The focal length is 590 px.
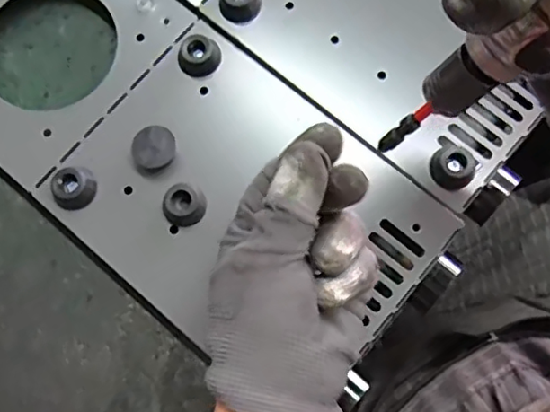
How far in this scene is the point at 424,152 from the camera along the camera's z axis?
0.344m

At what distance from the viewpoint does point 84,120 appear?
359 millimetres

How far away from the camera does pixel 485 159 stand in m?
0.340

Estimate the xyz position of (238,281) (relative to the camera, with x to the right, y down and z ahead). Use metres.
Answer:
(-0.016, 0.033, 0.255)

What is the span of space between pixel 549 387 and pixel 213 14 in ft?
1.039

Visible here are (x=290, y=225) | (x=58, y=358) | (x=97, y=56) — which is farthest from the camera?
(x=97, y=56)

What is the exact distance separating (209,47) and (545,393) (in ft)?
0.984

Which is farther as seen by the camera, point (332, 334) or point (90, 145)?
point (90, 145)

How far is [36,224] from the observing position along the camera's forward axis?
0.359 meters

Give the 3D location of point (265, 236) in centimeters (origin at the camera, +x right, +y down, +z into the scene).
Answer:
(-0.4, 1.3, 25.1)

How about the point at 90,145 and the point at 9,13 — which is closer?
the point at 90,145

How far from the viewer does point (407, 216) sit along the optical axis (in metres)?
0.335

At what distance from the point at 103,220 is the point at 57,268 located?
0.042 m

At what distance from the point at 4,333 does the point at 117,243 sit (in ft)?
0.278

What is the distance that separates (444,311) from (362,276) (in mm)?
323

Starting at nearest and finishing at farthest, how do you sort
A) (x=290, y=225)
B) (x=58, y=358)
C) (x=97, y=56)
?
(x=290, y=225) < (x=58, y=358) < (x=97, y=56)

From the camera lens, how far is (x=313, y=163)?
0.247m

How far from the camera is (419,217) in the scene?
334 millimetres

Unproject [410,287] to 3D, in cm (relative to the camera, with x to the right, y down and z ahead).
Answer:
(7.5, 4.5, 32.6)

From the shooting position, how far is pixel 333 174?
10.08 inches

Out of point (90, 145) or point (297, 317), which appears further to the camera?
point (90, 145)

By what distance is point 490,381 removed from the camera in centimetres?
38.0

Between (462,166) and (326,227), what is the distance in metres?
0.108
